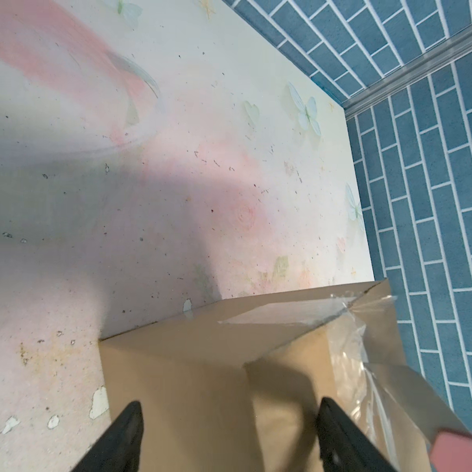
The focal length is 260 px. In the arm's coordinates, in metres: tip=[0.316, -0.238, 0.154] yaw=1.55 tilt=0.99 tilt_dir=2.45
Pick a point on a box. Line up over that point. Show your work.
Box: pixel (231, 372)
Going straight down, the gripper lands at: (225, 412)
Gap right in the image ~ -0.005 m, ignoring height (the point only appears right of the landing spot because of the viewpoint)
Gap up in the image ~ 0.013 m
Image right, in the arm's axes = (cos(yaw), sin(yaw)) = (cos(1.55), sin(1.55)) = (0.021, 1.000)
Image up, in the arm's axes = (-sin(yaw), cos(yaw)) = (-1.000, 0.021)
Move = gap right * image right + gap up * image up = -0.005 * (0.021, 1.000) + 0.013 * (-1.000, 0.021) = (-0.013, -0.005) m
New position = tip + move = (0.316, -0.238) + (-0.013, -0.005) = (0.303, -0.243) m
Length of the move = sqrt((-0.013)**2 + (-0.005)**2) = 0.014 m
Lined up before moving (within 0.02 m)? 0.014 < 0.02, so yes
